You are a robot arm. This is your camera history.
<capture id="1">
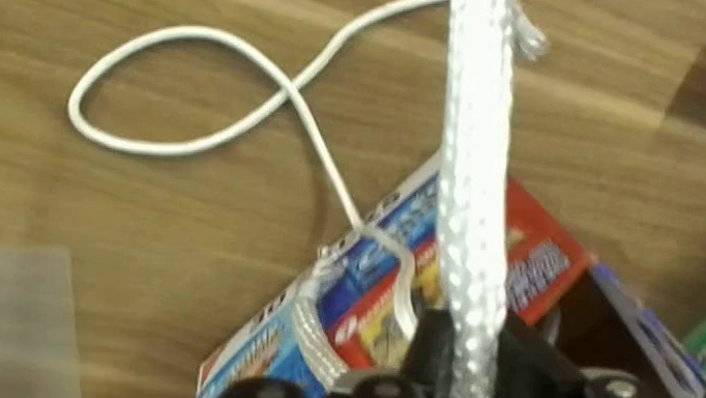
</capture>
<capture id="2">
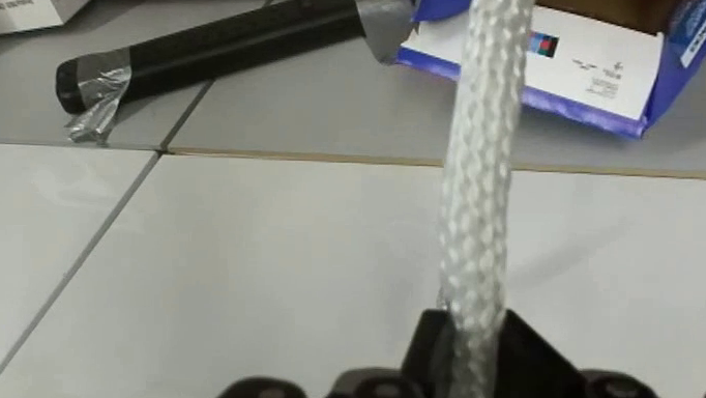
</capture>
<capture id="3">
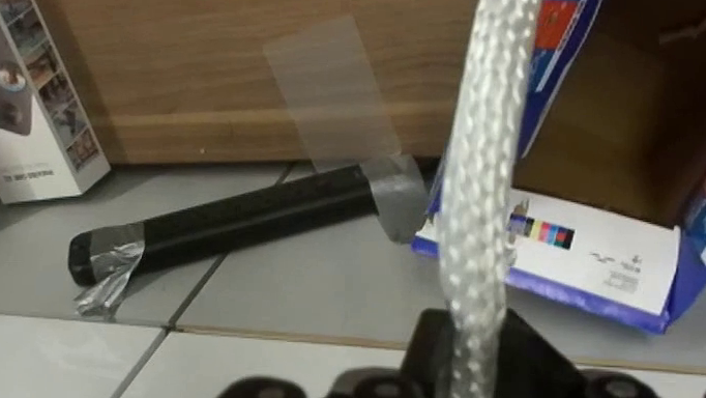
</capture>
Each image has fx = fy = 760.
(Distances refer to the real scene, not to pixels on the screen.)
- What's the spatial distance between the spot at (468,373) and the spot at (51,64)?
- 70cm
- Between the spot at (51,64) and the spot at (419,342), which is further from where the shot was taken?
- The spot at (51,64)
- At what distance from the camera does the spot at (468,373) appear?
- 16cm
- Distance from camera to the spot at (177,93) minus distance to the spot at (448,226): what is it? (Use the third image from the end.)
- 29cm
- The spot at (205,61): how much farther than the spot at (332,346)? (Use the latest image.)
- 20cm
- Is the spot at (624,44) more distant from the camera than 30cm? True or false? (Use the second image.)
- True
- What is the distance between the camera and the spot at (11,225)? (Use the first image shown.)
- 48cm
